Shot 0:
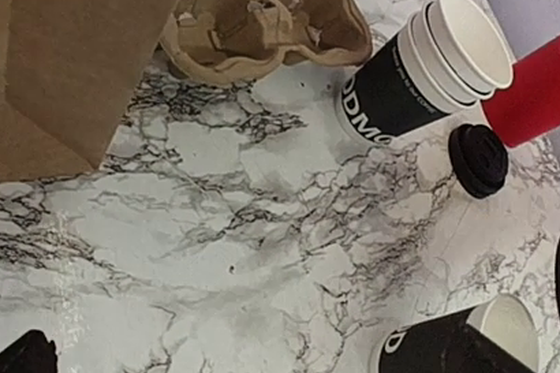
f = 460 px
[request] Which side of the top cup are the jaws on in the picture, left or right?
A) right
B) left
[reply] B
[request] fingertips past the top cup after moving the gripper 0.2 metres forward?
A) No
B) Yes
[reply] A
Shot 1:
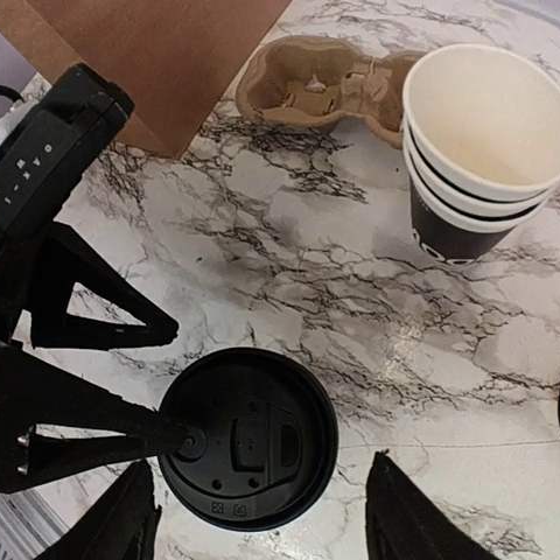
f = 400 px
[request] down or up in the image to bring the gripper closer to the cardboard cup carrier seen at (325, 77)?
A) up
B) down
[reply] A
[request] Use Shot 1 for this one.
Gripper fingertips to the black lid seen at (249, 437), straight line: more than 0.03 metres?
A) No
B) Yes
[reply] B
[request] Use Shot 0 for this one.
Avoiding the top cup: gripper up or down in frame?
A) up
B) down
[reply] B
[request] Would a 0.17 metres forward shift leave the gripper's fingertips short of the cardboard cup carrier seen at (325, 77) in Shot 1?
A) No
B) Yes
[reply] B
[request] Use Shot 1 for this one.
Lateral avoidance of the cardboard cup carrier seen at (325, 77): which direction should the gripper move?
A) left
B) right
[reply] A
